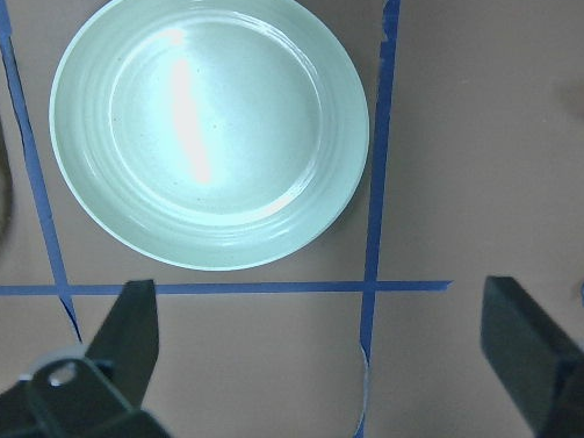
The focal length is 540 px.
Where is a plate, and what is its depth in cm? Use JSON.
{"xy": [209, 113], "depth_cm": 34.7}
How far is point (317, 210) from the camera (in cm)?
36.5
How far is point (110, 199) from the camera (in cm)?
36.2
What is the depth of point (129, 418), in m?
0.079
